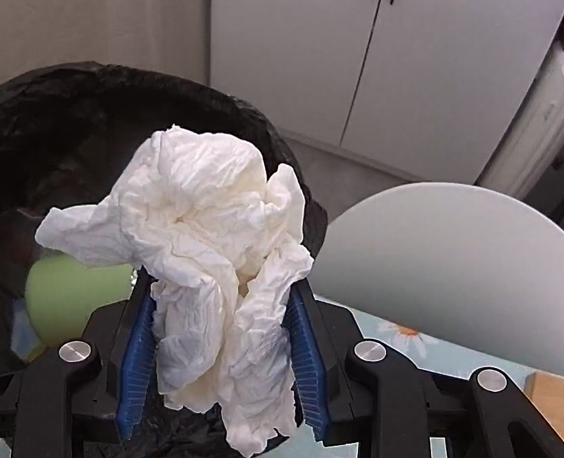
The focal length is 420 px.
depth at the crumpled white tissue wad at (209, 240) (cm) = 10.8
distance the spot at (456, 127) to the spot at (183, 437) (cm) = 127.7
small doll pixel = Can't see any small doll.
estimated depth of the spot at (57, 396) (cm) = 6.2
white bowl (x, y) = Not in view.
